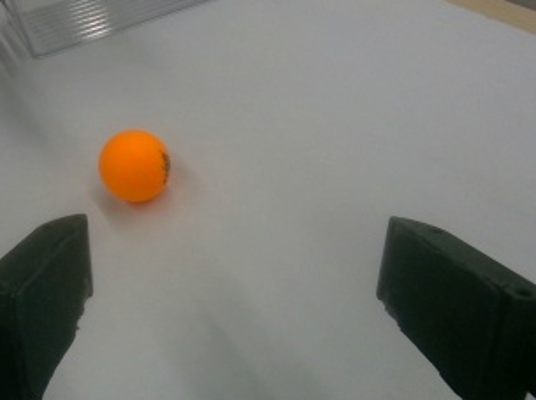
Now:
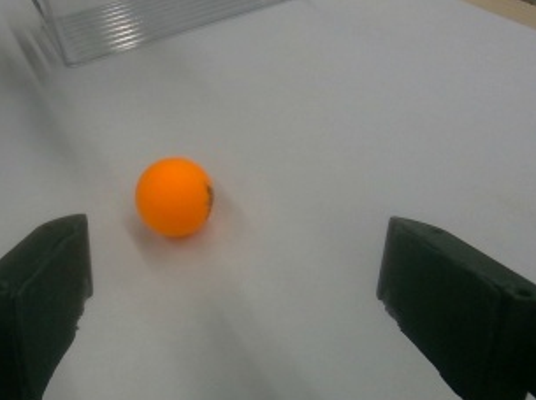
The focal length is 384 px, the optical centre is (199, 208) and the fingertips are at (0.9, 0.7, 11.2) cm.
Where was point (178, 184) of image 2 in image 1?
[136, 153]
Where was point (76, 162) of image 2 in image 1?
[47, 144]
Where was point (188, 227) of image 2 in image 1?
[149, 191]
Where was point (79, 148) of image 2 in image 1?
[49, 131]
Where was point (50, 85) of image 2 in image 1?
[19, 75]
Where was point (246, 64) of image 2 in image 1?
[205, 49]
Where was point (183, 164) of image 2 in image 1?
[141, 134]
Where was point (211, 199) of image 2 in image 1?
[168, 164]
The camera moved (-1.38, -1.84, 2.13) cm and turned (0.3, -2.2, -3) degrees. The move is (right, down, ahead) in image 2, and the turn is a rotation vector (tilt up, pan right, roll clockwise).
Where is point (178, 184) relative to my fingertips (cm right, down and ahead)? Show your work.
In image 1: (136, 153)
Lens distortion: small
Corrected for the turn = (136, 153) rotated by (-0.3, 2.2, 3) degrees = (154, 153)
Parallax in y = 153 - 184 = -31 px
Pixels from centre = 153 - 208 = -55 px
Depth = (focal length * move down - pixels from centre * move ahead) / parallax = (384 * (-1.84) - (-55) * 2.13) / (-31) = (-706.56 - (-117.15)) / (-31) = -589.41 / (-31) = 19.0 cm
Right of the camera = (x - centre x) * depth / focal length = (178 - 199) * 19.0 / 384 = -1.0 cm
Down from the camera = (y - centre y) * depth / focal length = (184 - 208) * 19.0 / 384 = -1.2 cm
From the fingertips = (right, down, depth) - fingertips = (-1.0, -1.2, 19.0) - (0.9, 0.7, 11.2) = (-1.9, -1.9, 7.8) cm
Would closing now pinch that exact spot? no
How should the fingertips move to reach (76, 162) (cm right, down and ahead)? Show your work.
In image 1: (47, 144)
Lens distortion: small
Corrected for the turn = (47, 144) rotated by (-0.3, 2.2, 3) degrees = (67, 140)
Parallax in y = 140 - 162 = -22 px
Pixels from centre = 140 - 208 = -68 px
Depth = (focal length * move down - pixels from centre * move ahead) / parallax = (384 * (-1.84) - (-68) * 2.13) / (-22) = (-706.56 - (-144.84)) / (-22) = -561.72 / (-22) = 25.5 cm
Right of the camera = (x - centre x) * depth / focal length = (76 - 199) * 25.5 / 384 = -8.2 cm
Down from the camera = (y - centre y) * depth / focal length = (162 - 208) * 25.5 / 384 = -3.1 cm
From the fingertips = (right, down, depth) - fingertips = (-8.2, -3.1, 25.5) - (0.9, 0.7, 11.2) = (-9.1, -3.8, 14.3) cm
Would closing now pinch that exact spot? no
